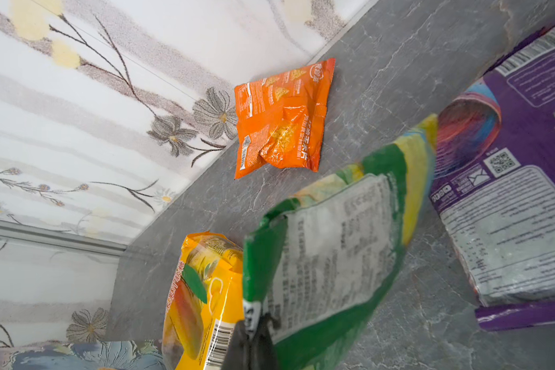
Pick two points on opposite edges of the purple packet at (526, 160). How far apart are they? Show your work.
Real span ≈ 15.1 cm
Edge pixels: (526, 42), (526, 326)
Apparent span = 326 - 42 = 284 px
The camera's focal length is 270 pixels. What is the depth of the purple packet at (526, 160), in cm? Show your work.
Distance from the camera = focal length · real span / apparent span = 270 · 15.1 / 284 = 14.4 cm
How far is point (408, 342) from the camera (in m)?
0.19
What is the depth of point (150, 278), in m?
0.58
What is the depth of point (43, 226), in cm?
72.4
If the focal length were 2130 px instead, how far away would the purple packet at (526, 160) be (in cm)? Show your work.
Distance from the camera = focal length · real span / apparent span = 2130 · 15.1 / 284 = 113.2 cm
